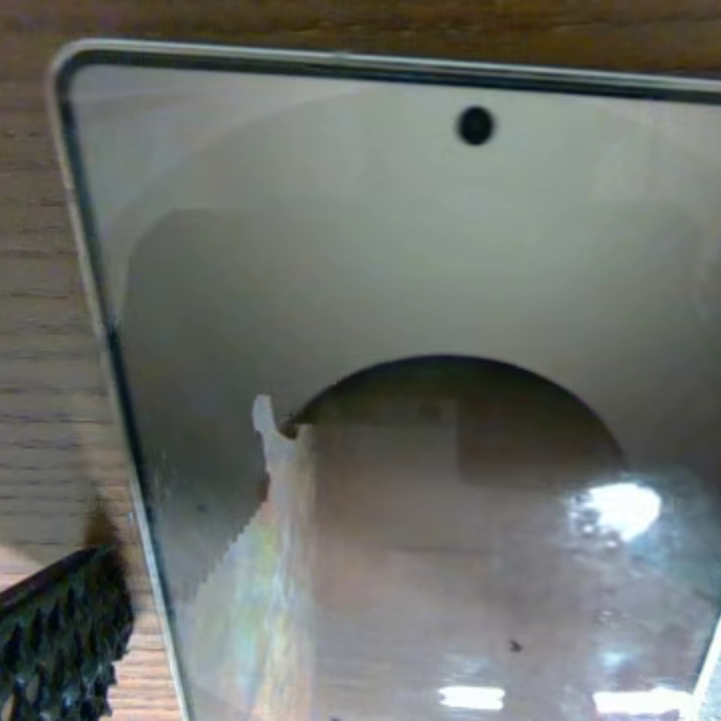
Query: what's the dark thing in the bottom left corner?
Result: a black textured gripper finger
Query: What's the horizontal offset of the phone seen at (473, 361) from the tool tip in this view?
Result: 0.003 m right
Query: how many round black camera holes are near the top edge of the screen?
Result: one
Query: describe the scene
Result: A phone or similar flat device with a glossy screen and thin metallic rim lies on a wood-grain surface, filling most of the view. The screen shows a large dark curved shape and bright light reflections. A black, bumpy gripper finger pokes in at the lower left.
